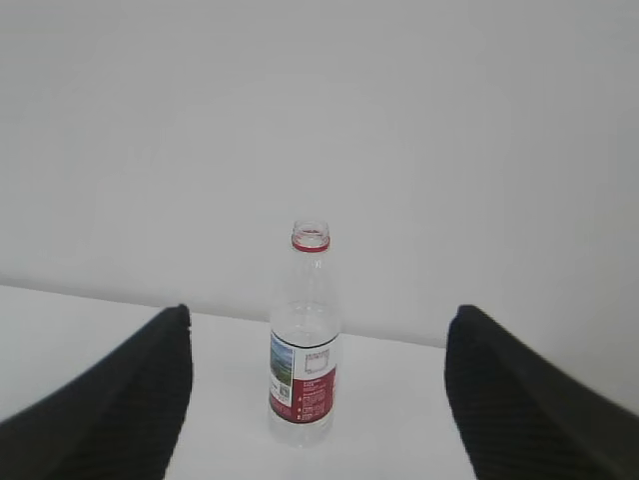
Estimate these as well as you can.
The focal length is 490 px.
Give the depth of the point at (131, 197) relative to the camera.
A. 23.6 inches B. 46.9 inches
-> A
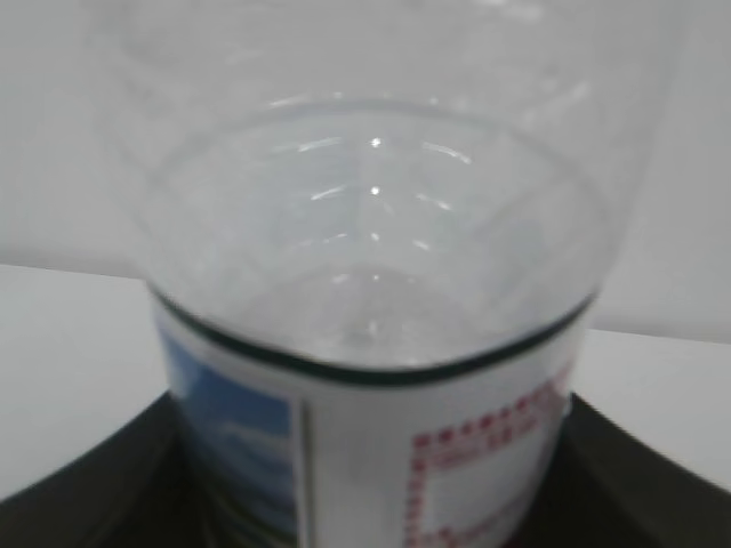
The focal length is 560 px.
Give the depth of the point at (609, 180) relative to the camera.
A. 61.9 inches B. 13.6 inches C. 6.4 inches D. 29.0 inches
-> B
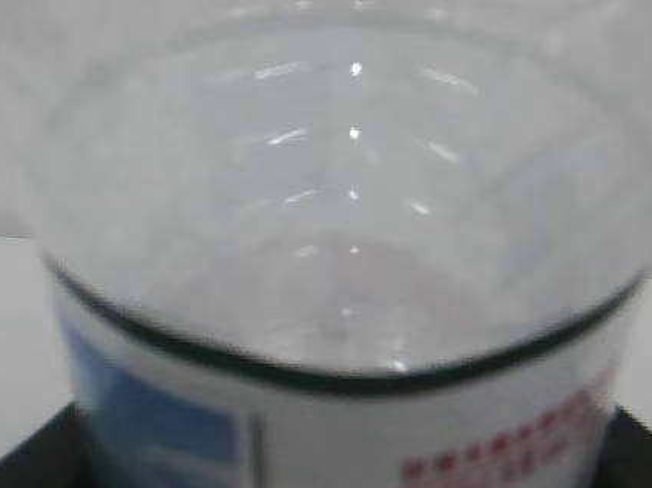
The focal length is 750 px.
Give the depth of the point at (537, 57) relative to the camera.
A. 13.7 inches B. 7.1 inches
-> A
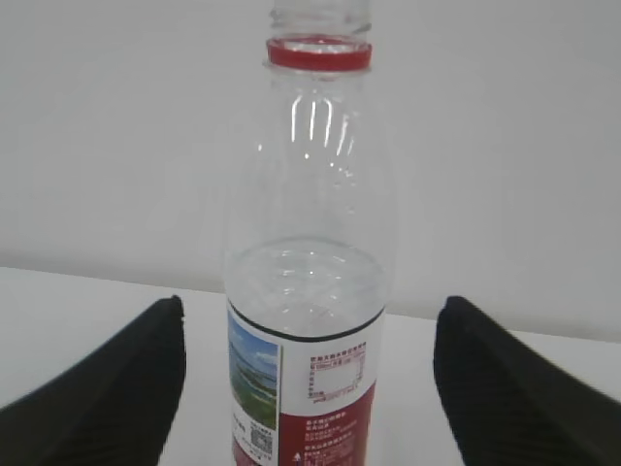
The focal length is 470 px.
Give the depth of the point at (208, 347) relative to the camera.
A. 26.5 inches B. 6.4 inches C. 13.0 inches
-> C
